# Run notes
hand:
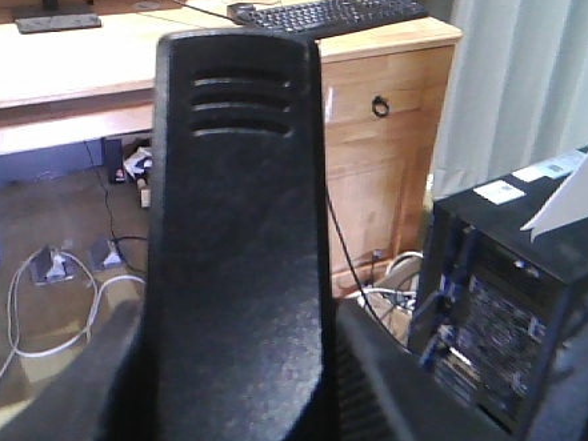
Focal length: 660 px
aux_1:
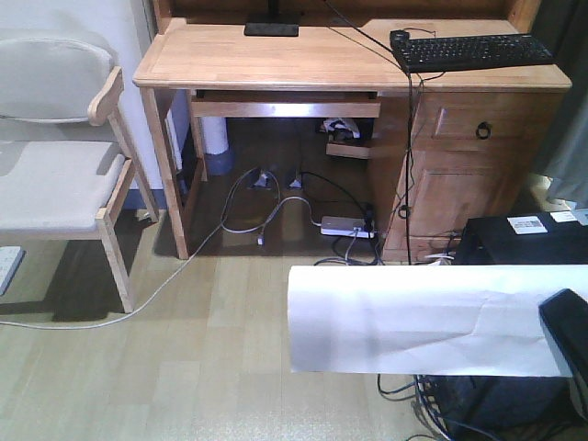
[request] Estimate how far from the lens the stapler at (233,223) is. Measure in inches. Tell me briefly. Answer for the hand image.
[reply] 4.4 inches.
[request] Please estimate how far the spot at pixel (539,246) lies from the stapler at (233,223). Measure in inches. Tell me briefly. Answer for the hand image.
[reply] Best guess: 39.6 inches.
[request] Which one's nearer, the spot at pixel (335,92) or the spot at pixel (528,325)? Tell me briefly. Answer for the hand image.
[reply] The spot at pixel (528,325) sits closer.
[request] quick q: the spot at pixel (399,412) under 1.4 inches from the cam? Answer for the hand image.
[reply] No.
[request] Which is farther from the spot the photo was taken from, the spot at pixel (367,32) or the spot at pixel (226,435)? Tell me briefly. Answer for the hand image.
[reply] I'd go with the spot at pixel (367,32).
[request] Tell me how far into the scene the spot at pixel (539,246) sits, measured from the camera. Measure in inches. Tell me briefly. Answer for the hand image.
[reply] 41.0 inches from the camera.
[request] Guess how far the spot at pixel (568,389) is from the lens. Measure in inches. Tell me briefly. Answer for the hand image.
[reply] Estimated at 45.4 inches.
